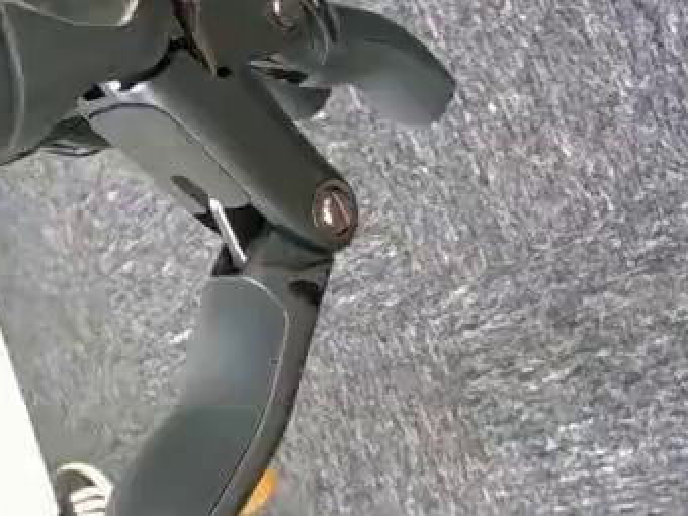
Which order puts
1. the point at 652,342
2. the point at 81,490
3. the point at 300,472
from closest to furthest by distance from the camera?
the point at 652,342 < the point at 300,472 < the point at 81,490

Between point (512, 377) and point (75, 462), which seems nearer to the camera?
point (512, 377)

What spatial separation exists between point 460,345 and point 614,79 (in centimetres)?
25.6

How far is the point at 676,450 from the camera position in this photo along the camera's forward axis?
0.641 metres

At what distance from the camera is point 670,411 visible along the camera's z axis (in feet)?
2.099

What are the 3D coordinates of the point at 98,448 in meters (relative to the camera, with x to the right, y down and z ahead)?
(-0.367, 0.284, 1.259)

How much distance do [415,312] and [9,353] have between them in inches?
34.78

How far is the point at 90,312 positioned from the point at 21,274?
191 millimetres

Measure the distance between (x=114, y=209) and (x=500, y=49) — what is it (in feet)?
2.026

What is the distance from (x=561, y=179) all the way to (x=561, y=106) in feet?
0.176

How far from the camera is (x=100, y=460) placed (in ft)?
4.153

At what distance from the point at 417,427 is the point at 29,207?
0.746 m

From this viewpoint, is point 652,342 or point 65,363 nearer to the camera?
point 652,342

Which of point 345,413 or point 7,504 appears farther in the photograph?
point 7,504

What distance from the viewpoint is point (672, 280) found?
62.4 centimetres

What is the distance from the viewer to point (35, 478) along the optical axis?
1.412 metres

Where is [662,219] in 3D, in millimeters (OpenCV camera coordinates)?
(224, -26, 624)

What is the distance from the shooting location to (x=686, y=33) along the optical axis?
0.594 meters

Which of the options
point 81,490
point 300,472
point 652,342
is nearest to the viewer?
point 652,342

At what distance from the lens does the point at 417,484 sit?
82.5 cm

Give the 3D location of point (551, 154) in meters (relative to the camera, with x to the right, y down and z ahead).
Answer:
(0.157, -0.077, 0.676)

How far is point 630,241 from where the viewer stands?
64.3cm

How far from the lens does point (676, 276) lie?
0.622m
